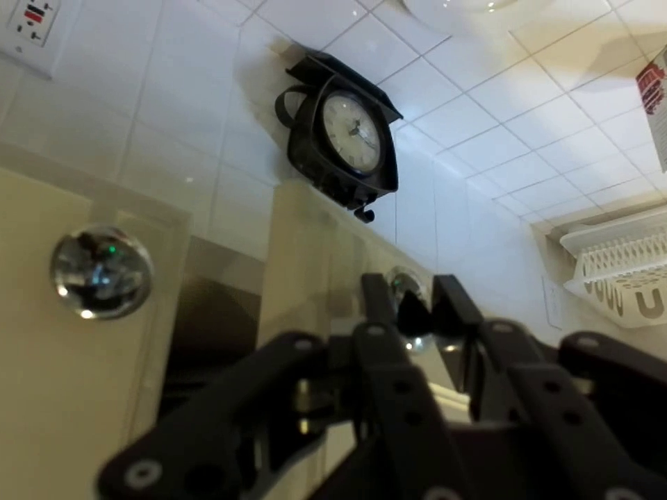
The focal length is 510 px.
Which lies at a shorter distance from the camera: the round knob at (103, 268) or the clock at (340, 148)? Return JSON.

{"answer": "round knob"}

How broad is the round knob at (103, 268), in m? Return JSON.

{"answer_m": 0.030}

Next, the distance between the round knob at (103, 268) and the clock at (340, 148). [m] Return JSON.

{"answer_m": 0.578}

